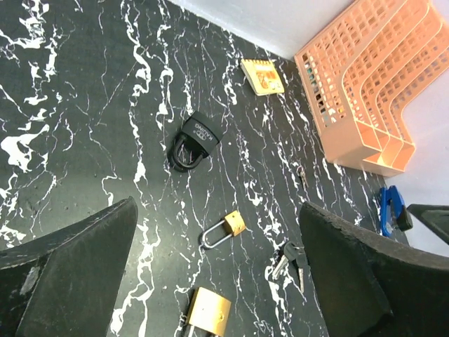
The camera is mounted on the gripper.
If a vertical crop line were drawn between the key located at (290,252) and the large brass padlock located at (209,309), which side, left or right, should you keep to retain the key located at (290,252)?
right
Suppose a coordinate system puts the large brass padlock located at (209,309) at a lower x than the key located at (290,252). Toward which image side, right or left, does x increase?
right
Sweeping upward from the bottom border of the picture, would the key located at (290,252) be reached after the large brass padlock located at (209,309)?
yes
